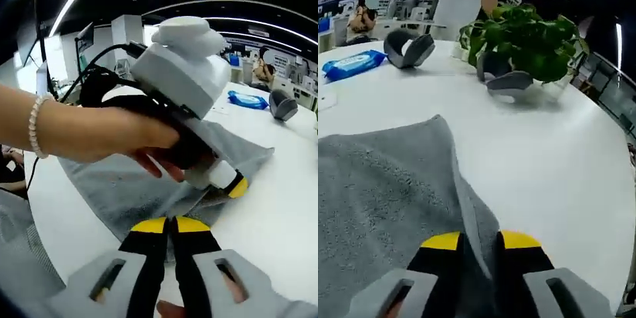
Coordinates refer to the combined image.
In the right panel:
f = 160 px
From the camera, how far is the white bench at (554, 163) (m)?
0.266 meters

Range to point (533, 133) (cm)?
31.0 centimeters

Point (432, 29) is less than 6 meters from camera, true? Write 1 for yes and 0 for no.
1

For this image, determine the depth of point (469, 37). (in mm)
396 millimeters

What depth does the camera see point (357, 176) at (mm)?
134 millimeters

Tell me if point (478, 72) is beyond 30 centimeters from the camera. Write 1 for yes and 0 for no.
1

